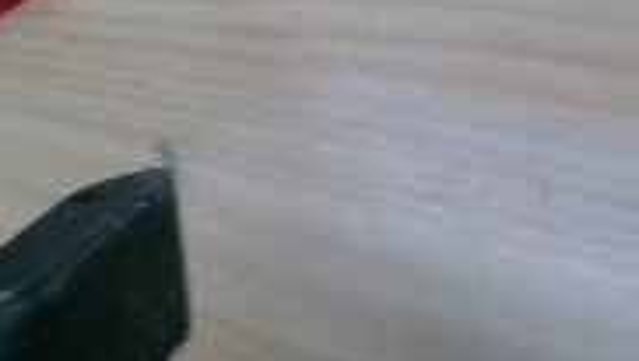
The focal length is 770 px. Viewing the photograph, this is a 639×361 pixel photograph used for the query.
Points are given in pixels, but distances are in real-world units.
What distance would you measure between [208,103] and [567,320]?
84 mm

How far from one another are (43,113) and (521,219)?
0.10 metres

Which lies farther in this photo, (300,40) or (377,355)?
(300,40)

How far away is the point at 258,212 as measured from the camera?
0.488 feet

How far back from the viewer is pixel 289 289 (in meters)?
0.14

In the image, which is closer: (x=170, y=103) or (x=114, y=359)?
(x=114, y=359)

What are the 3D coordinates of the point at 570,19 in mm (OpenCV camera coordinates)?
(52, -34, 153)

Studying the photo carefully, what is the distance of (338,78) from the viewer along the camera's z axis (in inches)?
6.26

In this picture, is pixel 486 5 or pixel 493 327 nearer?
pixel 493 327

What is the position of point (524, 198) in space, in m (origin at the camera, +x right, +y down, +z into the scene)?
(0.038, 0.003, 0.137)

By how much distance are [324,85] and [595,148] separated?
56mm

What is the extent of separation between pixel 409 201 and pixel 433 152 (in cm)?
1.1

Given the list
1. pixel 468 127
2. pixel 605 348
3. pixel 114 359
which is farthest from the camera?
pixel 468 127

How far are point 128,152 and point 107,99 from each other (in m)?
0.01

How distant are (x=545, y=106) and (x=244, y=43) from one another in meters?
0.07

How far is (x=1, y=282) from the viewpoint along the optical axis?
0.07 metres

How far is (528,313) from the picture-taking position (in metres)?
0.13

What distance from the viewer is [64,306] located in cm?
7.4

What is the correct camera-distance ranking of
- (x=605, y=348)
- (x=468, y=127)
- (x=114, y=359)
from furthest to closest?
(x=468, y=127)
(x=605, y=348)
(x=114, y=359)

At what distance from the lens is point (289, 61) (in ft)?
0.54

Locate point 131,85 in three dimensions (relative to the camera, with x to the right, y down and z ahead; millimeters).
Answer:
(-38, -20, 170)

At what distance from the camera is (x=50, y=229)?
0.270 ft

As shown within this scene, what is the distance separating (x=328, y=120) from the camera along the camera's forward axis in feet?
0.51
